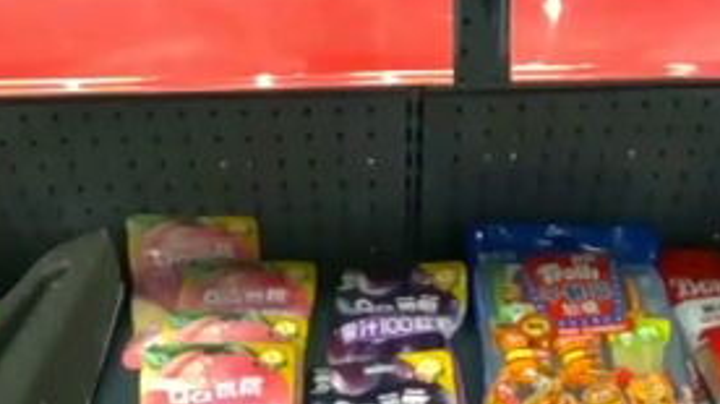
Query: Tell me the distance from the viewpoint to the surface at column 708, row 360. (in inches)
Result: It's roughly 25 inches from the lens.
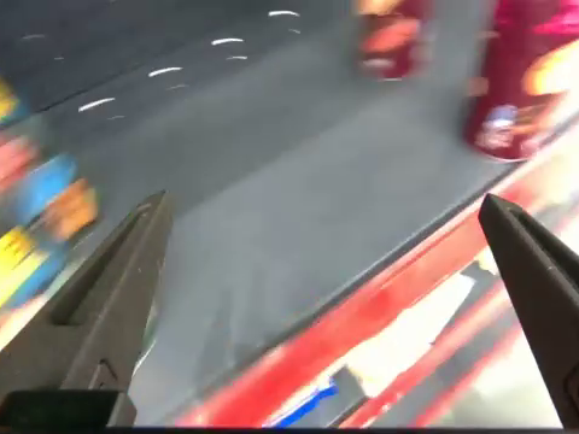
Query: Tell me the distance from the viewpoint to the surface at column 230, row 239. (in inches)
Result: It's roughly 12 inches from the lens.
